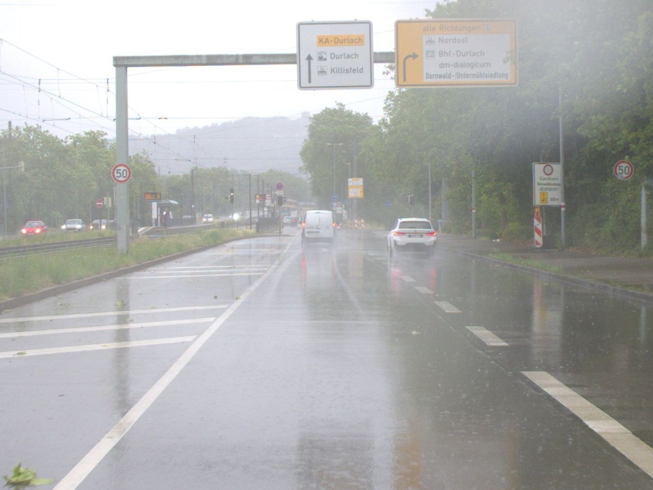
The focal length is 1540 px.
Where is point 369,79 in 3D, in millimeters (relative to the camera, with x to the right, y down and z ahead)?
(1267, -4863, 45794)

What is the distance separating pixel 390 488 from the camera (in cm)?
4600

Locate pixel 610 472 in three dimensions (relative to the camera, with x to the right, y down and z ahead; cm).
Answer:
(848, 675, 4595)

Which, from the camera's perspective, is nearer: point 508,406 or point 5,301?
point 5,301

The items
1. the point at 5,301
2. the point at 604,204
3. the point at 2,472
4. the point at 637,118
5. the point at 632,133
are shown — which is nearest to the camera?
the point at 2,472

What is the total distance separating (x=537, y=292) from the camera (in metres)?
45.8

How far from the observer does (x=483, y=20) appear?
4566cm

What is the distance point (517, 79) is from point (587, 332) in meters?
7.80

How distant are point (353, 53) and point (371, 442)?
11.5m

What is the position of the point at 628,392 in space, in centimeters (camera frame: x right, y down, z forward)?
(905, 441, 4616)

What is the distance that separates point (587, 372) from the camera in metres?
45.7

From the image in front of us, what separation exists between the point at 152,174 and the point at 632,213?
50.4 feet

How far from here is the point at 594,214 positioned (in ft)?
186

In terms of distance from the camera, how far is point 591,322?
1800 inches

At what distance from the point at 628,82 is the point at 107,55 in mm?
15281

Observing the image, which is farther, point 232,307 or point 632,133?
point 632,133

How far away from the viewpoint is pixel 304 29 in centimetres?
4578

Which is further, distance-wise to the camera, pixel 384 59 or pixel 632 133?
pixel 632 133

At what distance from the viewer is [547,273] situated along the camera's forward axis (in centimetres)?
4577

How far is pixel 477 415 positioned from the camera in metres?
46.1

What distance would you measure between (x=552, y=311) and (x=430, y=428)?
12.2 m

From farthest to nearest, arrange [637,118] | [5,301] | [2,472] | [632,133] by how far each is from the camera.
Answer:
[632,133] > [637,118] > [5,301] > [2,472]

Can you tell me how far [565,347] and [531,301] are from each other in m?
11.5
